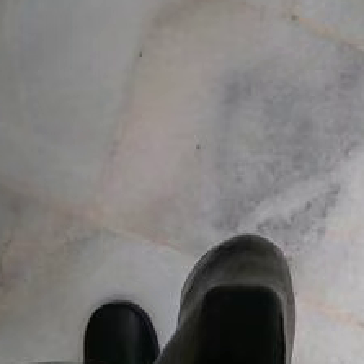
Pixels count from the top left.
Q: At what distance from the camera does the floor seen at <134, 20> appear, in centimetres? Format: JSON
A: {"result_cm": 63.2}
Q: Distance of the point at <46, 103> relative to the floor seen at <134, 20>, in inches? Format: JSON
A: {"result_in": 4.5}
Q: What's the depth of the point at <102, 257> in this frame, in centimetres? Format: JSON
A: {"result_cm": 62.5}
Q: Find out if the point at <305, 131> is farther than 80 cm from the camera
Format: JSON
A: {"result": false}
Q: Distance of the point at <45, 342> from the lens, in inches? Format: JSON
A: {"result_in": 24.6}
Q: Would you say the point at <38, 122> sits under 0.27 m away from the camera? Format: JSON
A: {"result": false}
